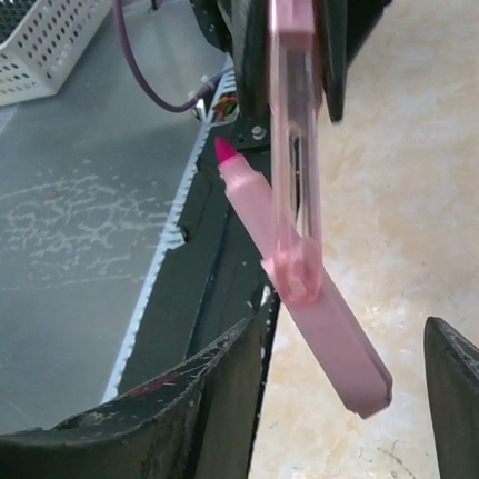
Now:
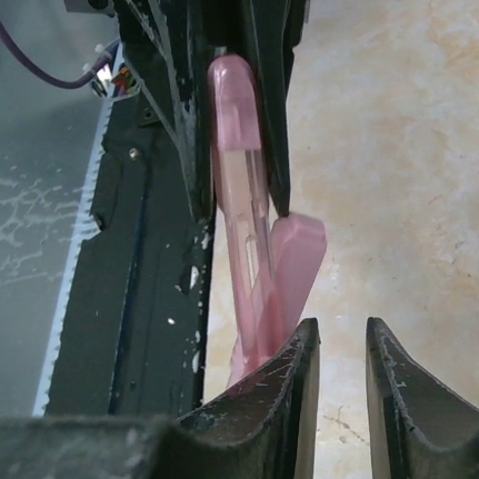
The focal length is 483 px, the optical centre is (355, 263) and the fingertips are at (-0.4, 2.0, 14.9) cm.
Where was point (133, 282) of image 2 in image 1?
[208, 294]
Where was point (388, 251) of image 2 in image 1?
[458, 293]
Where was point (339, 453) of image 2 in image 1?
out of view
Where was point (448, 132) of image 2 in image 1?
out of view
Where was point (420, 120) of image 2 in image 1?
out of view
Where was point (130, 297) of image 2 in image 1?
[204, 307]
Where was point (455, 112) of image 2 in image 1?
out of view
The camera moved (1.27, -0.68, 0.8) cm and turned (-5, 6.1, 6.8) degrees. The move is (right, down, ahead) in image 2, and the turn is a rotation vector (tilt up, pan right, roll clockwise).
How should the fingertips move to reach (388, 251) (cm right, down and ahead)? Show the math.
Same point in image 1: (458, 293)
Lens distortion: small
With the camera's turn undone = (458, 293) rotated by (5, -6.1, -6.8) degrees = (406, 242)
Parallax in x = 406 - 388 = 18 px
Pixels from centre = 406 - 355 = 51 px
Depth = (focal length * move right - pixels from centre * move ahead) / parallax = (483 * 1.27 - 51 * 0.8) / 18 = (613.41 - 40.8) / 18 = 572.61 / 18 = 31.8 cm
Right of the camera = (x - centre x) * depth / focal length = (388 - 355) * 31.8 / 483 = 2.2 cm
Down from the camera = (y - centre y) * depth / focal length = (251 - 263) * 31.8 / 483 = -0.8 cm
From the fingertips = (right, down, depth) - fingertips = (2.2, -0.8, 31.8) - (-0.4, 2.0, 14.9) = (2.6, -2.8, 16.9) cm
Would closing now pinch that exact spot? no
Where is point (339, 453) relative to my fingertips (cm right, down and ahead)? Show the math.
Same point in image 1: out of view, so can't triangulate
Depth ≈ 27.3 cm
Right of the camera = (x - centre x) * depth / focal length = (339 - 355) * 27.3 / 483 = -0.9 cm
Down from the camera = (y - centre y) * depth / focal length = (453 - 263) * 27.3 / 483 = 10.7 cm
From the fingertips = (right, down, depth) - fingertips = (-0.9, 10.7, 27.3) - (-0.4, 2.0, 14.9) = (-0.5, 8.7, 12.4) cm
Would closing now pinch that exact spot? no
